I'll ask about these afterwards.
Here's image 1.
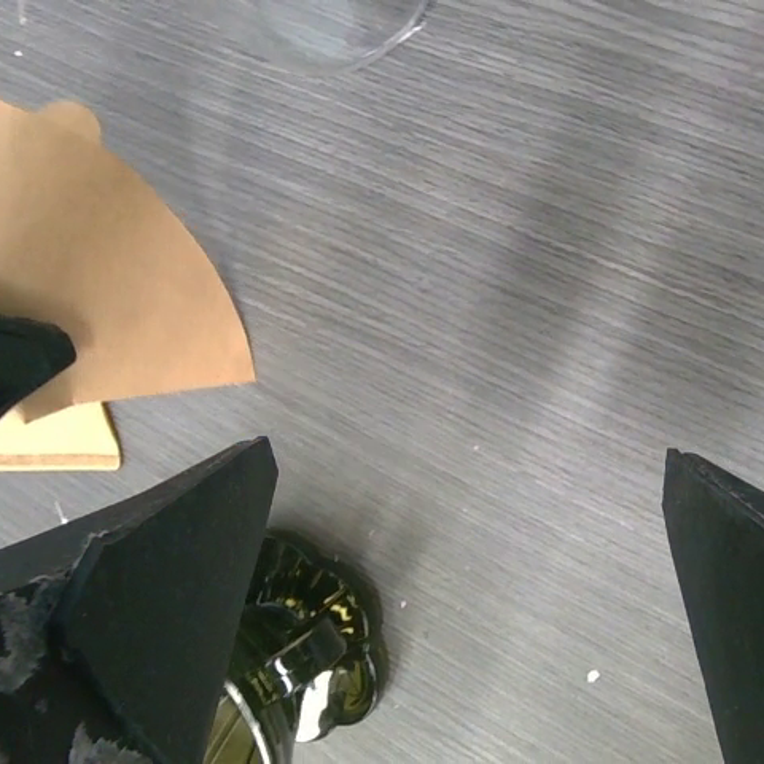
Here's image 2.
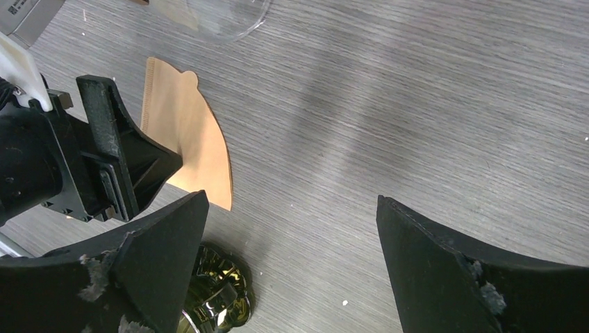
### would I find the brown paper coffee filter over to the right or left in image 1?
Left.

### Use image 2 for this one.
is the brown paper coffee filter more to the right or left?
Left.

